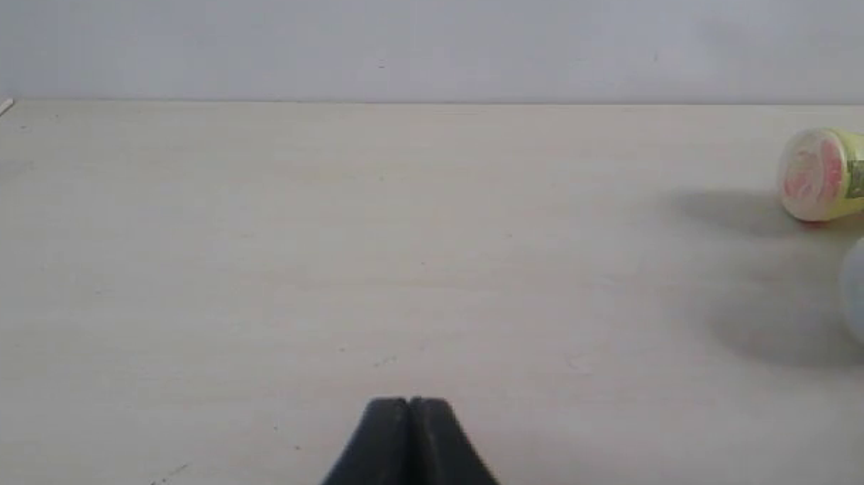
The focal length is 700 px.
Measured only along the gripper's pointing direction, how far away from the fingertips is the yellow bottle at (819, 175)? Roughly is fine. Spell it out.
thirty-four centimetres
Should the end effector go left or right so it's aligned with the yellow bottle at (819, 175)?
right
